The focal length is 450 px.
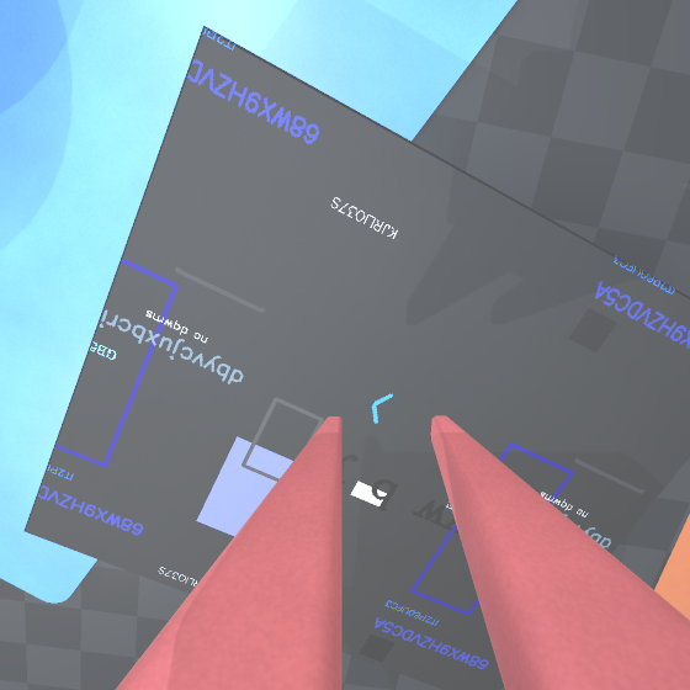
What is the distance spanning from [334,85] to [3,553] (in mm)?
255

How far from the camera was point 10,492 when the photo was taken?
20.5 centimetres

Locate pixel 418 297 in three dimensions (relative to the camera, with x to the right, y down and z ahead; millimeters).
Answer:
(21, -14, 132)

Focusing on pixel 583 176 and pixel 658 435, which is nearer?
pixel 658 435

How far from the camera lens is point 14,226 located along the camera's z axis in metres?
0.172

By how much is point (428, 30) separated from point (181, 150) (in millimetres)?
97

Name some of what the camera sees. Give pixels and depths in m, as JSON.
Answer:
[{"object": "box", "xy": [371, 327], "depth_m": 0.134}]

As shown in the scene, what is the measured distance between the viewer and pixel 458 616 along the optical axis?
6.53 inches

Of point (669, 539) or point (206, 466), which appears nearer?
point (206, 466)

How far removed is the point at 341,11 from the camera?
152 mm

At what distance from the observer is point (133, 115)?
16.1 cm

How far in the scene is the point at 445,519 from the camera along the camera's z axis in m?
0.154

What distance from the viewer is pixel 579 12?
0.155 metres

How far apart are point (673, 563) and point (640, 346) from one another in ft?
5.392

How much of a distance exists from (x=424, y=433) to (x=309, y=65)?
13.1cm

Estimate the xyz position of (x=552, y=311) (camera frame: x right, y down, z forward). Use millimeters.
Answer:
(61, -10, 133)

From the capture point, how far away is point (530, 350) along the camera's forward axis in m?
0.137

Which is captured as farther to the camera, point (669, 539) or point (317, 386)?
point (669, 539)
